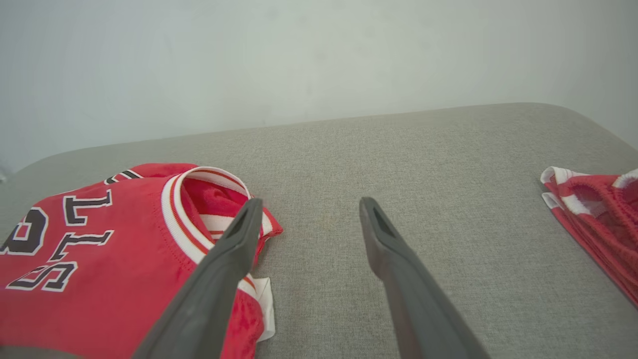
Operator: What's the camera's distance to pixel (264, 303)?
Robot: approx. 17.4 centimetres
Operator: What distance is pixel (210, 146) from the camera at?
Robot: approx. 36.2 centimetres
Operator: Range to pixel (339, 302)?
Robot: approx. 17.1 centimetres
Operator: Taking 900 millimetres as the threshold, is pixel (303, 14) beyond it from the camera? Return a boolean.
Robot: false
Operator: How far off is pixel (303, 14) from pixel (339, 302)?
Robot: approx. 45.3 centimetres
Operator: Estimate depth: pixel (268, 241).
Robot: approx. 21.3 centimetres
